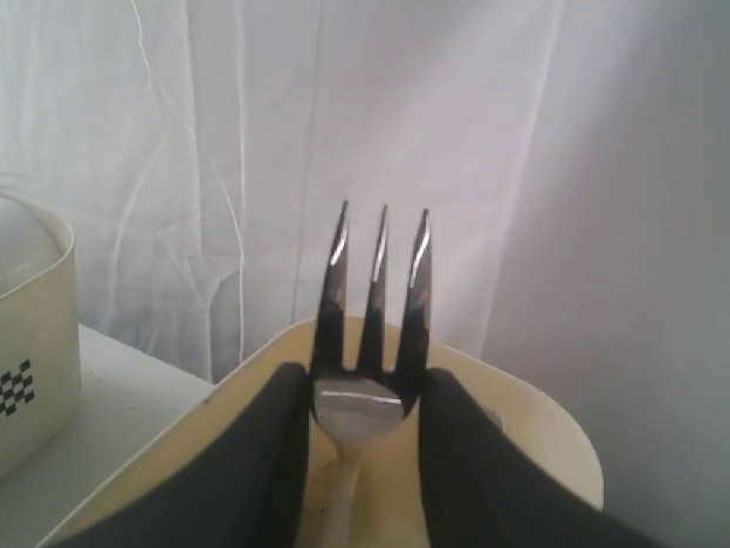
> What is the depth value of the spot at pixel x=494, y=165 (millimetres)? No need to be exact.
377
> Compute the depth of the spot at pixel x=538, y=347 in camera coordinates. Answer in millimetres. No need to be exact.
431
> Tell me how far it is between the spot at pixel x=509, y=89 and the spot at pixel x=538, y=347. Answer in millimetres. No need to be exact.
189
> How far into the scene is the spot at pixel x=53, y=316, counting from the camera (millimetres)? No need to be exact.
375
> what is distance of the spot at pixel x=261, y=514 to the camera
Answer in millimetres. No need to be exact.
78
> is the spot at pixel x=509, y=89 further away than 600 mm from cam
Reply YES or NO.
NO
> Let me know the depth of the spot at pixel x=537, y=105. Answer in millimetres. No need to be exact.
350
